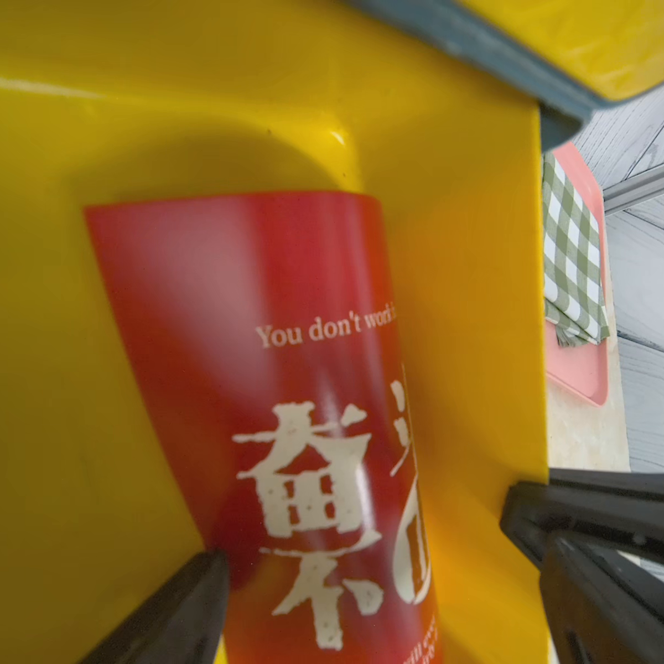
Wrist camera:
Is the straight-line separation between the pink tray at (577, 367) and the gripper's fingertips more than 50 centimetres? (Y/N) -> N
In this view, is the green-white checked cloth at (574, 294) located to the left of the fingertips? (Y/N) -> N
